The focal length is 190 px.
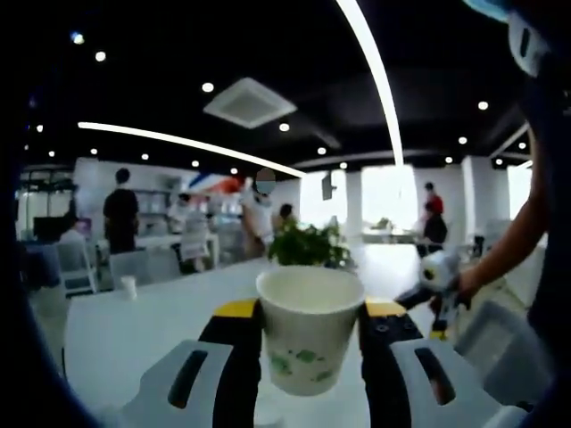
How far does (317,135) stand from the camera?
12.158 feet

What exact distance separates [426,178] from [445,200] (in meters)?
0.79

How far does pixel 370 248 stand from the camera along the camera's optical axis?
171.9 cm

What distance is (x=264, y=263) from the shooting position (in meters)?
1.28

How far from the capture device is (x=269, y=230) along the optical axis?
5.334 ft

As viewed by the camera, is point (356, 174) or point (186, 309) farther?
point (356, 174)

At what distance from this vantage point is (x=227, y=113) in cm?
207.3

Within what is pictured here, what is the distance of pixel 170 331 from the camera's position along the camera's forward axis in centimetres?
38.3

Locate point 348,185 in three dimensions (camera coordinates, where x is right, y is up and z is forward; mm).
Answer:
(1334, 1021, 5508)

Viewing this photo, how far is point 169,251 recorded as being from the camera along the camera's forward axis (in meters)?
0.85

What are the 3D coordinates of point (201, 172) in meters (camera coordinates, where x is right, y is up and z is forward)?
(-3.001, 1.369, 4.869)

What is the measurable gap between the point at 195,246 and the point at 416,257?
280.9 cm

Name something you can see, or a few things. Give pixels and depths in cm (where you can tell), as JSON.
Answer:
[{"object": "held cup", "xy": [308, 328], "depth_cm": 8.1}, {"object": "plant", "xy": [308, 245], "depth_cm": 77.6}, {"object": "small cup", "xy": [128, 286]}, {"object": "table", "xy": [134, 321]}]

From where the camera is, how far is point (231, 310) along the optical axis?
0.09 m

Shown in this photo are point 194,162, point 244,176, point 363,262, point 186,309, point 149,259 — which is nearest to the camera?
point 186,309

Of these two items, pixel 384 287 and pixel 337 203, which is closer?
pixel 384 287

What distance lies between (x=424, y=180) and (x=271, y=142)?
4023 mm

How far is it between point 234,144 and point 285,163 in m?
1.73
